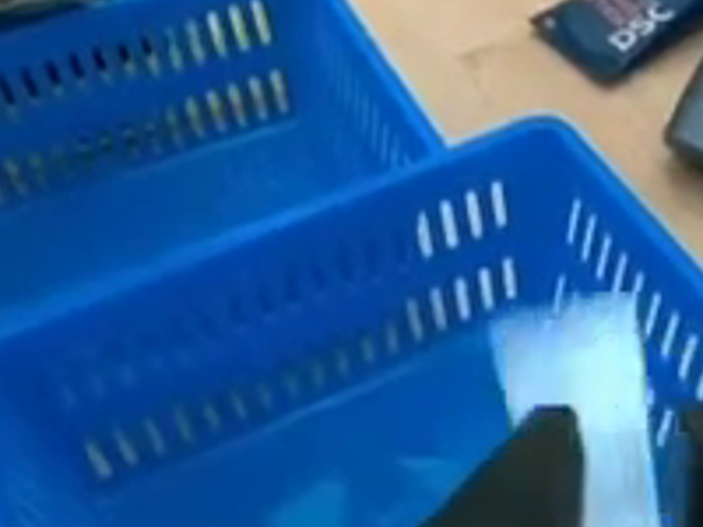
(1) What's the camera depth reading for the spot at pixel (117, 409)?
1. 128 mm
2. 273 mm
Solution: 2.
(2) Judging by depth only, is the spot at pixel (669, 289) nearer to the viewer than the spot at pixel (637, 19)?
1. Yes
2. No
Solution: 1.
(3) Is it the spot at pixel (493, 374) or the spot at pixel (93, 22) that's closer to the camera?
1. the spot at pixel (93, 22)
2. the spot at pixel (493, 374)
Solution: 2.
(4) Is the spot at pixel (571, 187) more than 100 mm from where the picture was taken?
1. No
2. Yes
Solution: 2.
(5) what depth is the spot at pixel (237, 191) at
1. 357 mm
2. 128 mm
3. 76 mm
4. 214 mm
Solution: 1.
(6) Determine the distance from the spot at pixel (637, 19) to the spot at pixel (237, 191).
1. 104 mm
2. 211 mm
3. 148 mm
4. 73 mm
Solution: 3.
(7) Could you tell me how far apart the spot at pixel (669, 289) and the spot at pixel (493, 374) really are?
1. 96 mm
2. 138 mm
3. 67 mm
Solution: 3.
